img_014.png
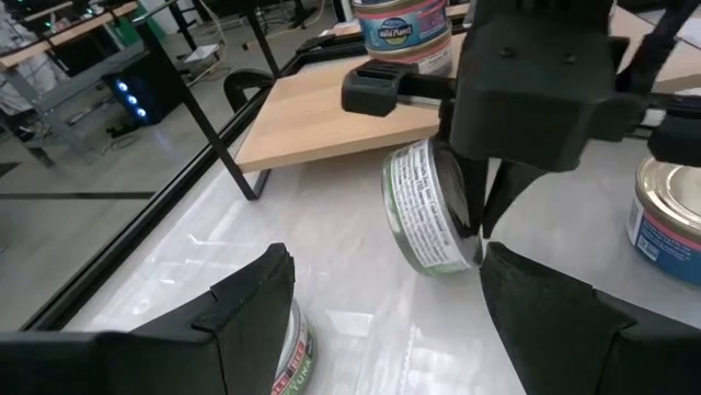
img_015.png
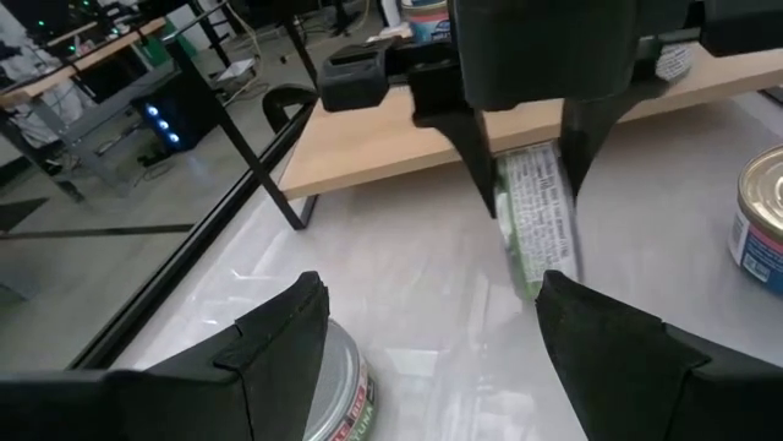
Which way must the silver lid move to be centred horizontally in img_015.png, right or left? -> Left.
